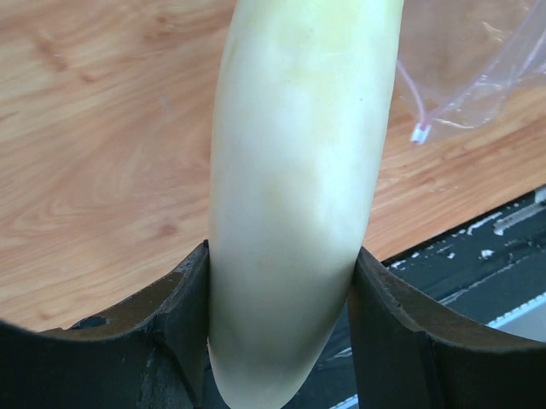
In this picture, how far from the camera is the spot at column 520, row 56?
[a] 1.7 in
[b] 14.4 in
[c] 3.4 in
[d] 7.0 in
[b]
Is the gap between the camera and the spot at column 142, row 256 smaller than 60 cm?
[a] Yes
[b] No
[a]
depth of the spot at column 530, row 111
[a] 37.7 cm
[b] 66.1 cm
[a]
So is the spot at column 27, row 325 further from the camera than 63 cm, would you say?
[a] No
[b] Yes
[a]
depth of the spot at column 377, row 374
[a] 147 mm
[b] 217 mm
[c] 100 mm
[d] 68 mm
[c]
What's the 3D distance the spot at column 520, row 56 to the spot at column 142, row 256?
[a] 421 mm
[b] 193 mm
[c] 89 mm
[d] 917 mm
[a]
